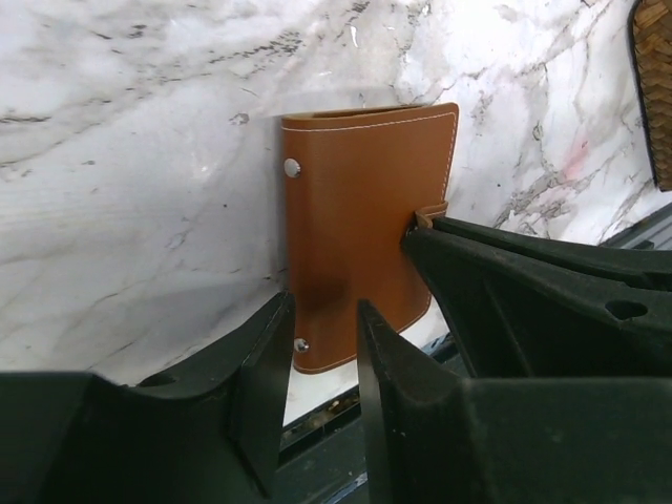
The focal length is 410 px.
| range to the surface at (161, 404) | 1.7 inches |
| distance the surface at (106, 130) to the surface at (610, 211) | 15.9 inches |
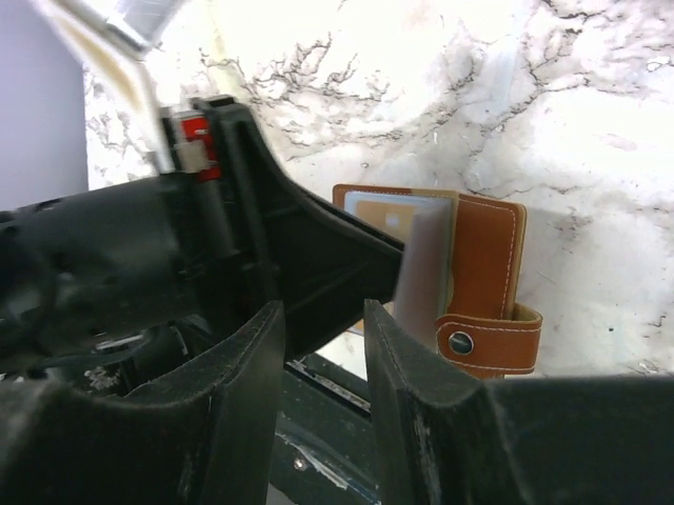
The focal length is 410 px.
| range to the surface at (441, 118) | 9.1 inches |
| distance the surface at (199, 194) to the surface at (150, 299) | 1.7 inches |
